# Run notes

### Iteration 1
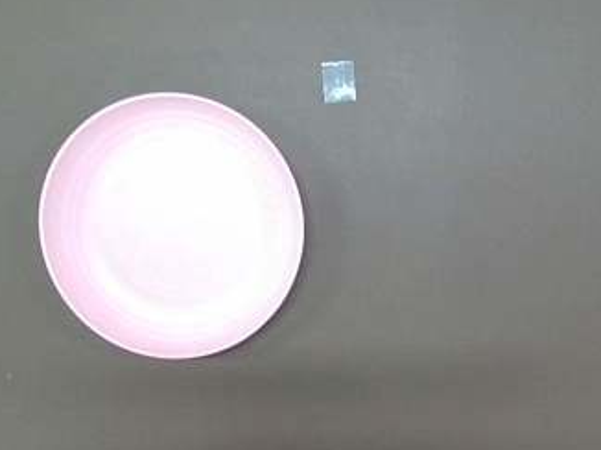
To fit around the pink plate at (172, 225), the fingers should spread twenty centimetres.

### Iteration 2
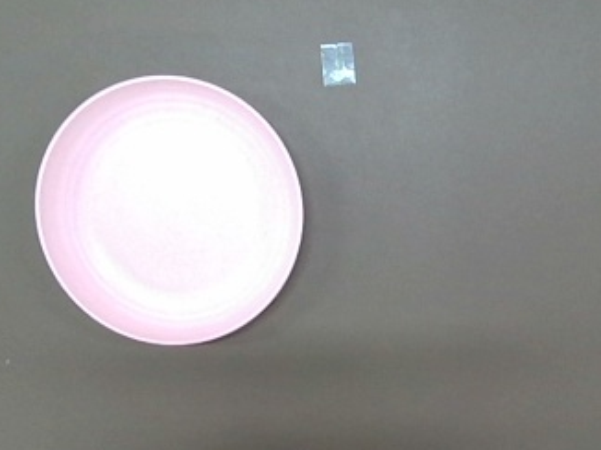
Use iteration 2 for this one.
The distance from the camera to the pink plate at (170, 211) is fifty-four centimetres.
